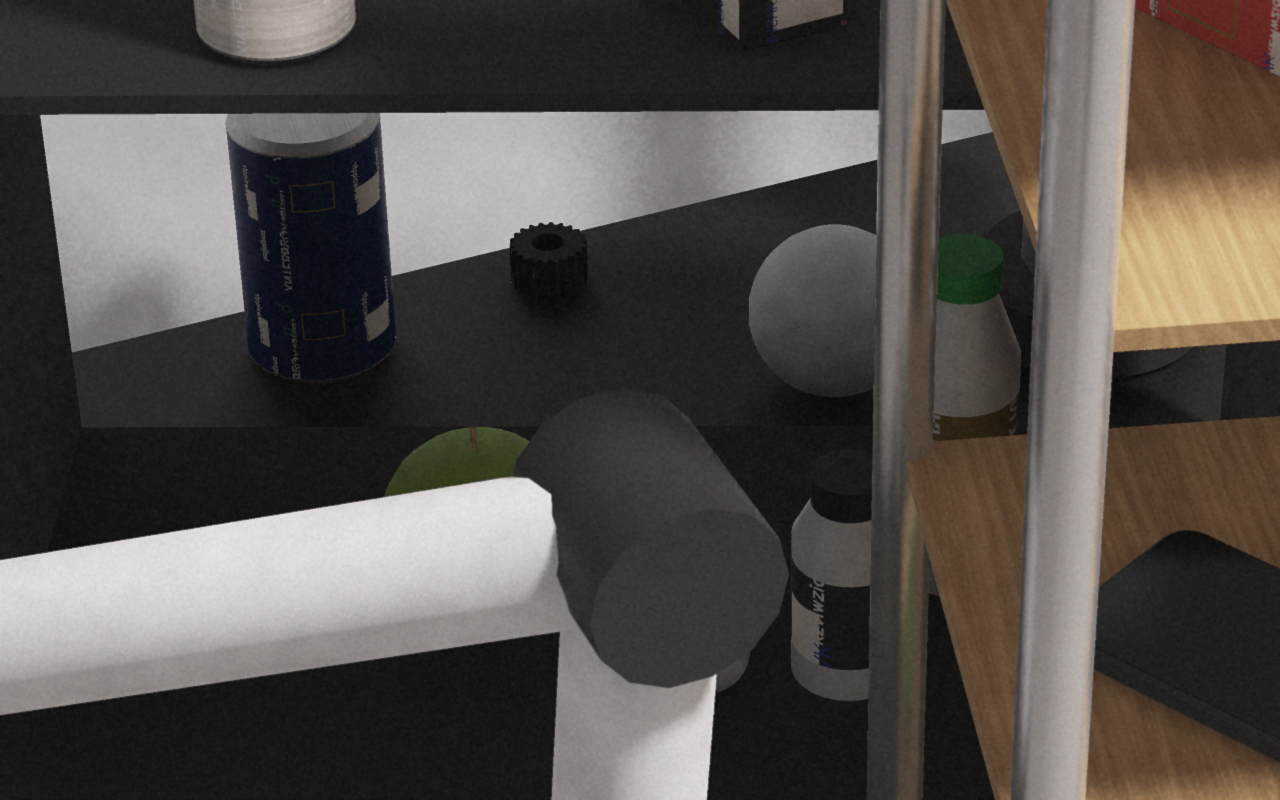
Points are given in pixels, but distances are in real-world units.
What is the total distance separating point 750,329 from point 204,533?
633 millimetres

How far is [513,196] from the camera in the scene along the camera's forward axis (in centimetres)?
176.0

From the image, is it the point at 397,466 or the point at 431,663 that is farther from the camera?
the point at 397,466

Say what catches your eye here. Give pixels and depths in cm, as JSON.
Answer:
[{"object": "can", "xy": [313, 242], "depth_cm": 153.2}, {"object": "bottle", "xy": [833, 578], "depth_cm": 134.3}]

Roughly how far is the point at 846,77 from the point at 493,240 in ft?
2.031

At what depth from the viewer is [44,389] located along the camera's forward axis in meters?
1.462

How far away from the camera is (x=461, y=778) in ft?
4.403

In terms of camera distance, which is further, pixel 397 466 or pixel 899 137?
pixel 397 466

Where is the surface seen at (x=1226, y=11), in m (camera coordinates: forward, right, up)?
(0.970, 0.159, 0.105)

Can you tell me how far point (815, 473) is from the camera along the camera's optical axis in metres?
1.341

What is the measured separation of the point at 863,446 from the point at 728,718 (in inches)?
7.47

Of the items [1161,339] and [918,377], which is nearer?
[1161,339]

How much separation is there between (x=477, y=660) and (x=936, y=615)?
18.3cm

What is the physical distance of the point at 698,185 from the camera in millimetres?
1802

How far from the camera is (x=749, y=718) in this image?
1.368 m

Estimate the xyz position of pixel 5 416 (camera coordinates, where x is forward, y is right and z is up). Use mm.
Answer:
(1387, -246, -6)

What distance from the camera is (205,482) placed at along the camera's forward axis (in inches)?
59.24

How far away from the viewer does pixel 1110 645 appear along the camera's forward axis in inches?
42.04
